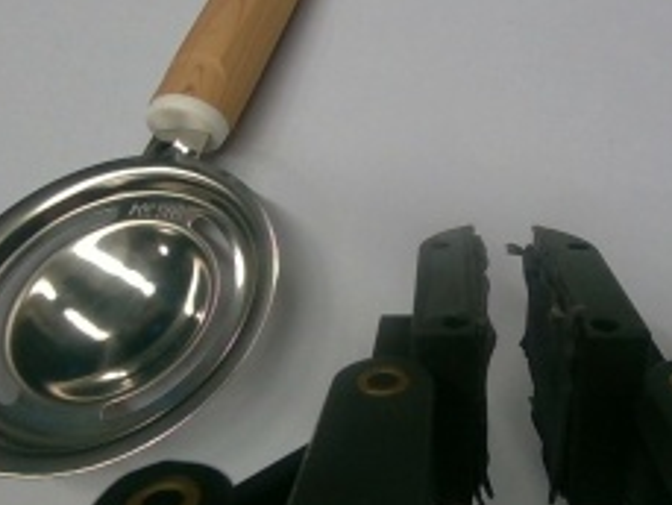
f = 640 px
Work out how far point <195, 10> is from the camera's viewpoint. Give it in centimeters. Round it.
21 centimeters
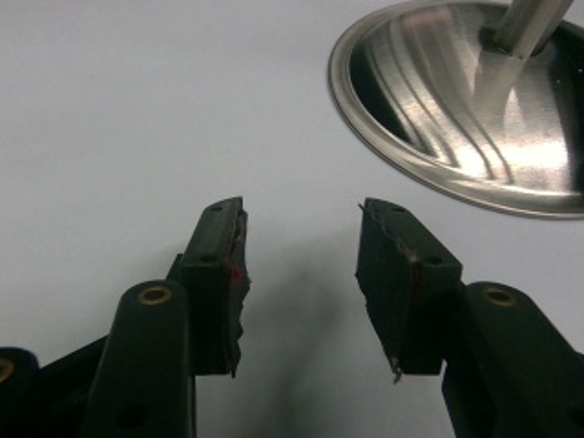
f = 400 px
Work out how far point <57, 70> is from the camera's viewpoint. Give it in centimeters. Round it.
18 centimeters
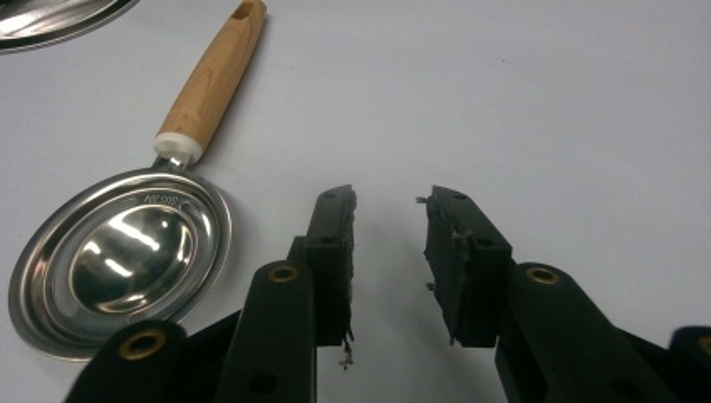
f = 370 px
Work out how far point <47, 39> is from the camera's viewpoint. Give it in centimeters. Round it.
21 centimeters
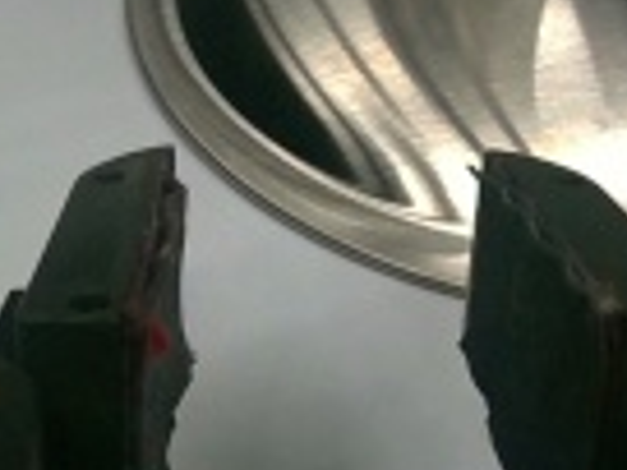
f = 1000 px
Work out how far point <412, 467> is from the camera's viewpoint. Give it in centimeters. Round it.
13 centimeters
